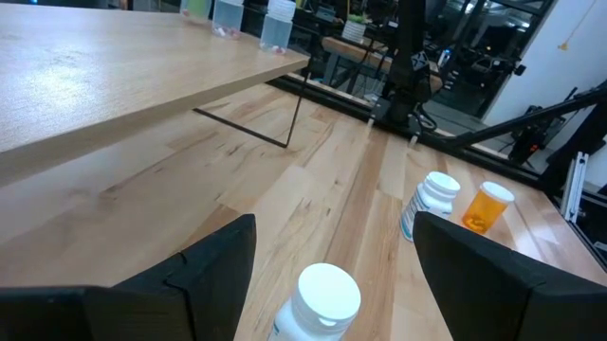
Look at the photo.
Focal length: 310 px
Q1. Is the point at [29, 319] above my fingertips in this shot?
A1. no

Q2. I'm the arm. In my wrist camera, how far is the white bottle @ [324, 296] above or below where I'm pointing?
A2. down: 0.070 meters

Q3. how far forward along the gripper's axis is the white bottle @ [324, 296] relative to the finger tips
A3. 0.044 meters

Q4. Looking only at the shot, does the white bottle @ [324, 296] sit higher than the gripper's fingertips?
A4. no

